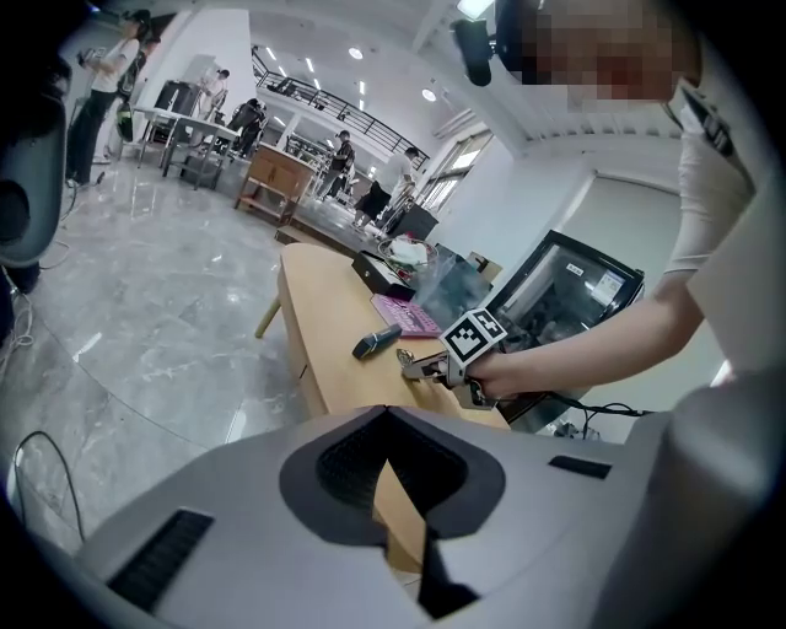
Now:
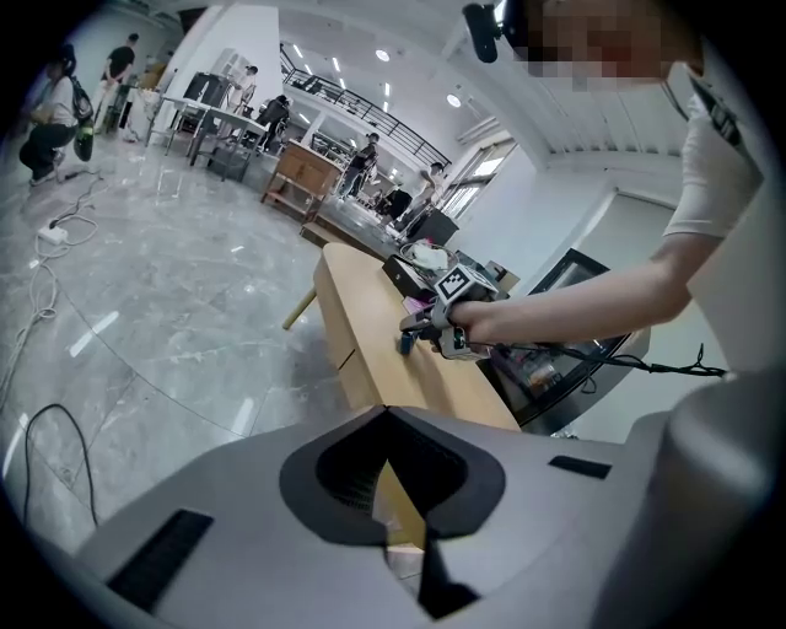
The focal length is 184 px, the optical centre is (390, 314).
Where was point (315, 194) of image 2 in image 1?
[288, 196]
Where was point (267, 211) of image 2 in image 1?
[240, 218]
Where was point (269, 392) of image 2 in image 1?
[242, 405]
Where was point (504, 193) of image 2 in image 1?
[482, 184]
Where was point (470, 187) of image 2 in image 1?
[449, 180]
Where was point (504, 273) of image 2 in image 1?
[485, 263]
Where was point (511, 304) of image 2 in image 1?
moved
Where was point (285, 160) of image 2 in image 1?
[256, 163]
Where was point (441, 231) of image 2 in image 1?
[421, 226]
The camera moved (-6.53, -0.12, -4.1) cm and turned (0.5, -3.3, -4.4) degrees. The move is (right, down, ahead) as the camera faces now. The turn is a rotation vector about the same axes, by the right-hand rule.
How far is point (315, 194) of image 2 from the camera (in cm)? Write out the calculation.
Same point in image 1: (288, 196)
Lens distortion: too large to triangulate
Depth ≈ 173.9 cm
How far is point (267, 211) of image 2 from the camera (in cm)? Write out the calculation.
Same point in image 1: (240, 218)
Lens distortion: too large to triangulate
Depth ≈ 161.0 cm
